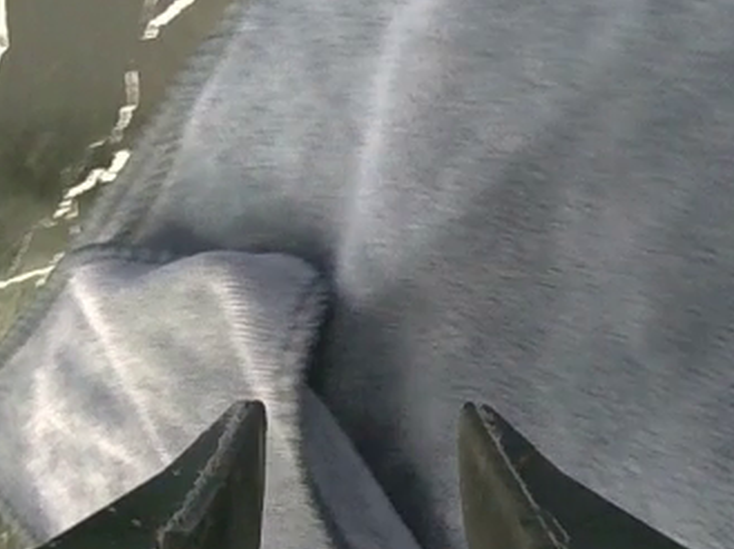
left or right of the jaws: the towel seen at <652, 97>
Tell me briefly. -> right
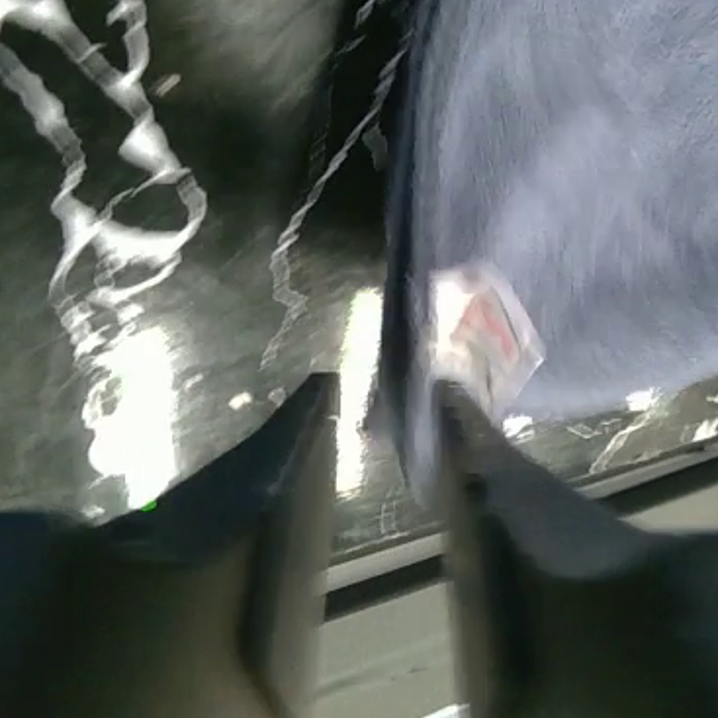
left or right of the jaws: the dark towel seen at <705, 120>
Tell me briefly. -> right
